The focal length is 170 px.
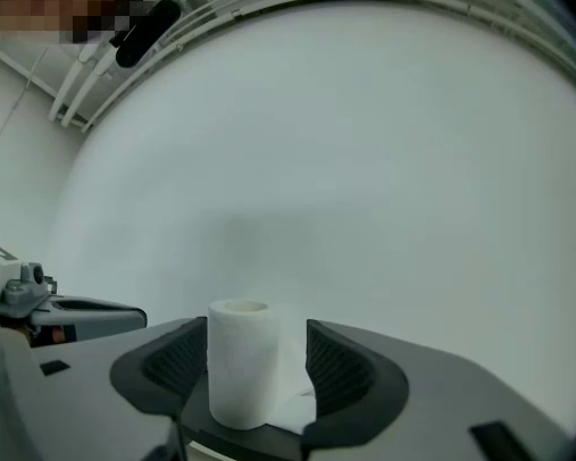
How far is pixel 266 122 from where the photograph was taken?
309 millimetres

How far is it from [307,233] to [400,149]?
0.206m

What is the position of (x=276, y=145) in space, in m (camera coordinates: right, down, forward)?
(-0.017, -0.150, 0.287)

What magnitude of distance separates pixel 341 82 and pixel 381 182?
0.251m

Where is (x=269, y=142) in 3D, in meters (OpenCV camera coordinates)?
(-0.030, -0.161, 0.292)

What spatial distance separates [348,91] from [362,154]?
166 mm

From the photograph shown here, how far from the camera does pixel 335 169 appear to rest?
0.255 metres

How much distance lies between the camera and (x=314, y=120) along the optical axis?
0.935 ft

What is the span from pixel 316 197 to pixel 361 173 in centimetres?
7.9

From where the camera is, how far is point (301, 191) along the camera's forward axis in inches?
10.11

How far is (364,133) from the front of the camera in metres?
0.260

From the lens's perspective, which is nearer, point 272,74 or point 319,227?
point 319,227

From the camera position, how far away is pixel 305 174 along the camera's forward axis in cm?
26.2

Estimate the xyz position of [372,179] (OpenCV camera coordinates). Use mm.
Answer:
(126, -75, 243)

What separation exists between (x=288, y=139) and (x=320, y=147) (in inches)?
2.42

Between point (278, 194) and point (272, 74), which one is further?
point (272, 74)

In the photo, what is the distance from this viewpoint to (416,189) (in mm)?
230

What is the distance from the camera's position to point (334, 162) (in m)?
0.257

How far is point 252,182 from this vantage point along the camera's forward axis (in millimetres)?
278

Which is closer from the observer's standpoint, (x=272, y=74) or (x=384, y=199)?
(x=384, y=199)

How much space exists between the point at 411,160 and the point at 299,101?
0.778 ft
